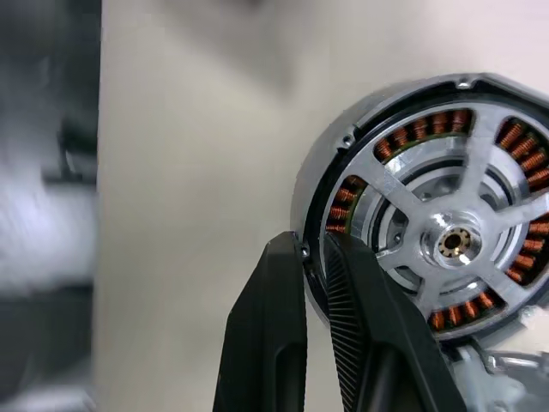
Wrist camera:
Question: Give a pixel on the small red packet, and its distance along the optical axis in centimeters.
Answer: not in the image

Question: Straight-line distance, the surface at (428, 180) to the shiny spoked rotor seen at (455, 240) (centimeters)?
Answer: 2.0

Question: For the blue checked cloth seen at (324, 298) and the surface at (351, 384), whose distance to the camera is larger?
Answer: can't see any blue checked cloth

